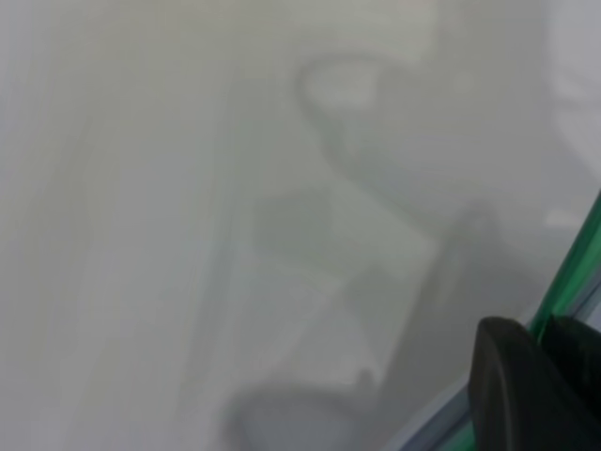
> What's the depth to pixel (350,28)? No need to be exact.
34 centimetres
> What's the depth to pixel (265,27)? No need to be exact.
34 centimetres
> What's the depth to pixel (244,179)? No need to be exact.
30 centimetres
> What's the depth to pixel (189,249)? No need to be exact.
28 centimetres
> What's the depth to pixel (408,377)? No need to be exact.
26 centimetres
> What's the depth to pixel (408,246)? No need to be exact.
28 centimetres
